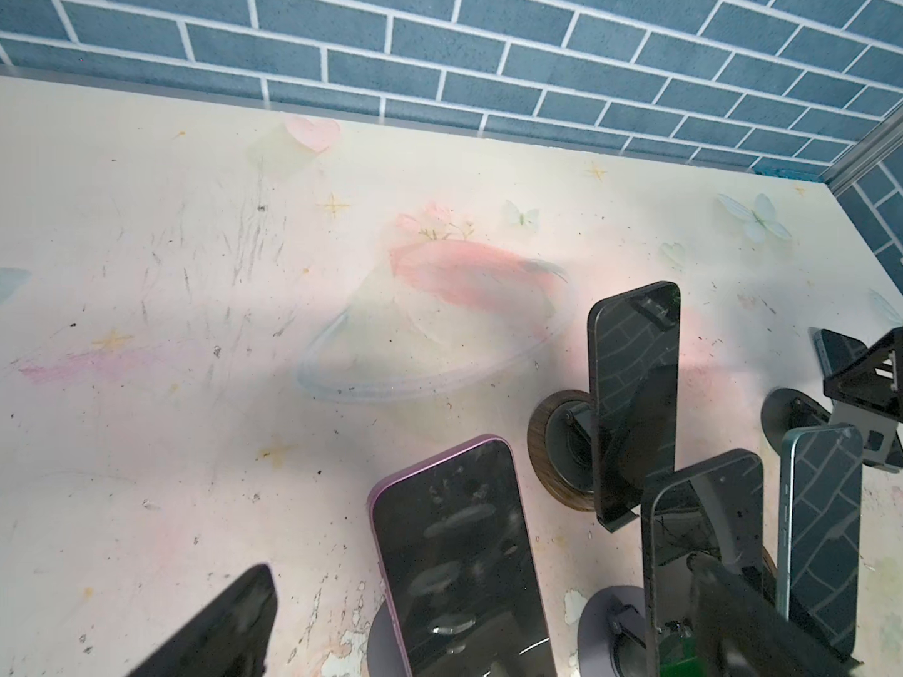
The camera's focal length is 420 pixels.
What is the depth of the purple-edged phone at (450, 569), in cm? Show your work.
True size ≈ 7.1 cm
Edge pixels: (386, 583), (531, 553)
Size in pixels = √((531 - 386)² + (583 - 553)²) = 148 px
Depth = focal length × true size / size in pixels = 420 × 7.1 / 148 = 20.1 cm
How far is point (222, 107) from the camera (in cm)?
42.0
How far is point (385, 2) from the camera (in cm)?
40.6
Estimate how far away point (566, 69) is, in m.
0.49
